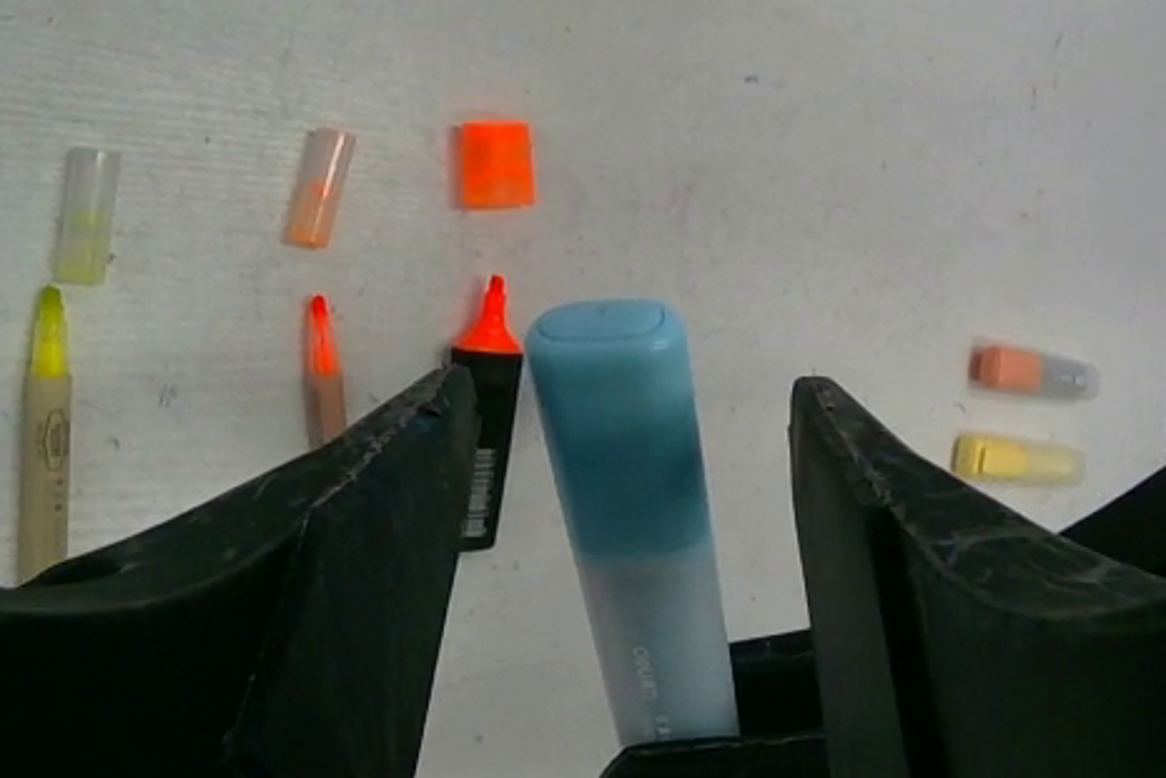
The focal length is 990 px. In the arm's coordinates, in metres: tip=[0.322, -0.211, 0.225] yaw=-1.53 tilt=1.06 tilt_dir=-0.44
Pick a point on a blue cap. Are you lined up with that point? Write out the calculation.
Blue cap: pixel (610, 362)
Where the gripper would land if lowered straight down: (630, 396)
Gap right in the picture: about -0.006 m
Gap up in the picture: about 0.005 m
Picture right, in the arm's axes = (cos(yaw), sin(yaw)) = (cos(-1.53), sin(-1.53)) = (0.041, -0.999)
Picture up, in the arm's axes = (-sin(yaw), cos(yaw)) = (0.999, 0.041)
Move = gap right * picture right + gap up * picture up = -0.006 * (0.041, -0.999) + 0.005 * (0.999, 0.041) = (0.005, 0.006) m
Goal = tip + move = (0.322, -0.211) + (0.005, 0.006) = (0.327, -0.205) m
Distance to move = sqrt(0.005^2 + 0.006^2) = 0.008 m
Lined up (within 0.02 m)? 0.008 < 0.02, so yes
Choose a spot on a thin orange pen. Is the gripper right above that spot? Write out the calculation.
Thin orange pen: pixel (324, 382)
Where the gripper would land if lowered straight down: (630, 396)
Gap right in the picture: about 0.027 m, ignoring height (the point only appears left of the landing spot because of the viewpoint)
Gap up in the picture: about -0.017 m
Picture right, in the arm's axes = (cos(yaw), sin(yaw)) = (cos(-1.53), sin(-1.53)) = (0.041, -0.999)
Picture up, in the arm's axes = (-sin(yaw), cos(yaw)) = (0.999, 0.041)
Move = gap right * picture right + gap up * picture up = 0.027 * (0.041, -0.999) + (-0.017) * (0.999, 0.041) = (-0.016, -0.028) m
Goal = tip + move = (0.322, -0.211) + (-0.016, -0.028) = (0.306, -0.239) m
Distance to move = sqrt((-0.016)^2 + (-0.028)^2) = 0.032 m
Lined up (within 0.02 m)? 0.032 >= 0.02, so no
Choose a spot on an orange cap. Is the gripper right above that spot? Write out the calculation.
Orange cap: pixel (497, 149)
Where the gripper would land if lowered straight down: (630, 396)
Gap right in the picture: about 0.087 m, ignoring height (the point only appears left of the landing spot because of the viewpoint)
Gap up in the picture: about 0.065 m
Picture right, in the arm's axes = (cos(yaw), sin(yaw)) = (cos(-1.53), sin(-1.53)) = (0.041, -0.999)
Picture up, in the arm's axes = (-sin(yaw), cos(yaw)) = (0.999, 0.041)
Move = gap right * picture right + gap up * picture up = 0.087 * (0.041, -0.999) + 0.065 * (0.999, 0.041) = (0.069, -0.084) m
Goal = tip + move = (0.322, -0.211) + (0.069, -0.084) = (0.391, -0.295) m
Distance to move = sqrt(0.069^2 + (-0.084)^2) = 0.109 m
Lined up (within 0.02 m)? 0.109 >= 0.02, so no
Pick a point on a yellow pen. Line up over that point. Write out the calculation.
Yellow pen: pixel (46, 415)
Where the gripper would land if lowered straight down: (630, 396)
Gap right in the picture: about -0.052 m
Gap up in the picture: about -0.021 m
Picture right, in the arm's axes = (cos(yaw), sin(yaw)) = (cos(-1.53), sin(-1.53)) = (0.041, -0.999)
Picture up, in the arm's axes = (-sin(yaw), cos(yaw)) = (0.999, 0.041)
Move = gap right * picture right + gap up * picture up = -0.052 * (0.041, -0.999) + (-0.021) * (0.999, 0.041) = (-0.023, 0.051) m
Goal = tip + move = (0.322, -0.211) + (-0.023, 0.051) = (0.299, -0.160) m
Distance to move = sqrt((-0.023)^2 + 0.051^2) = 0.056 m
Lined up already (within 0.02 m)? 0.056 >= 0.02, so no
